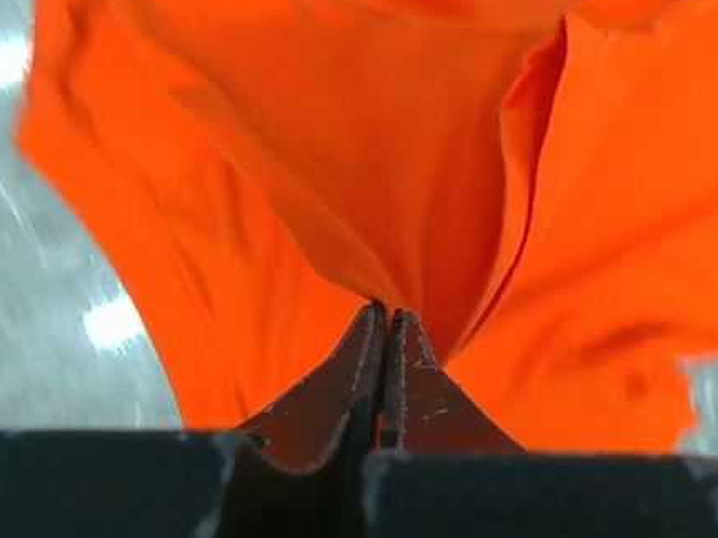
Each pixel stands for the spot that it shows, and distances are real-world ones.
**I'd like to know the distance between the point at <587, 87> and the point at <508, 117>. Reply in plain English.**
From the point at <587, 87> to the point at <508, 117> it is 1.9 inches.

**I'd like to know the distance between the point at <257, 30> and the point at <355, 77>. Reply in plain English.**
From the point at <257, 30> to the point at <355, 77> it is 1.9 inches.

**I'd like to know the distance between the point at <672, 355> and the point at <152, 265>. Reply in plain English.**
From the point at <672, 355> to the point at <152, 265> it is 12.1 inches.

